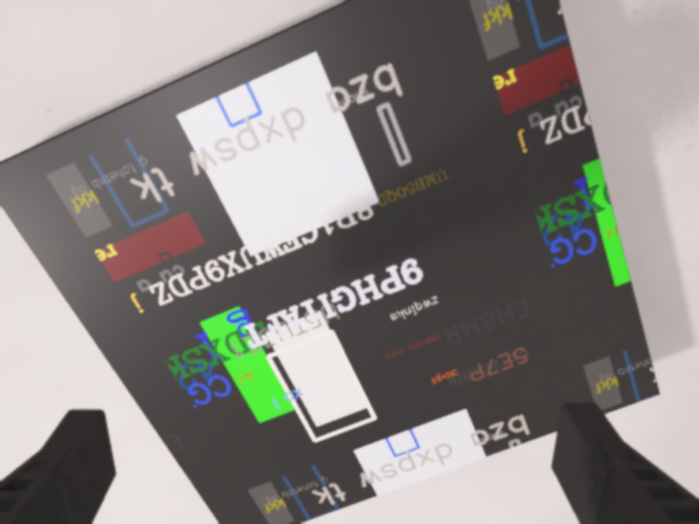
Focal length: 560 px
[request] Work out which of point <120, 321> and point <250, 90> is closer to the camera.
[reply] point <250, 90>
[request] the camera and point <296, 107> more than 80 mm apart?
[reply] yep
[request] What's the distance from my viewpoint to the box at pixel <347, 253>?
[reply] about 174 mm
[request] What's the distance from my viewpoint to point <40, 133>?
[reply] about 176 mm
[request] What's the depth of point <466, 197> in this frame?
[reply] about 169 mm
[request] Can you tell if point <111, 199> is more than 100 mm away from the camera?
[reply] yep
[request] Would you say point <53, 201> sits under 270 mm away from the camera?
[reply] yep
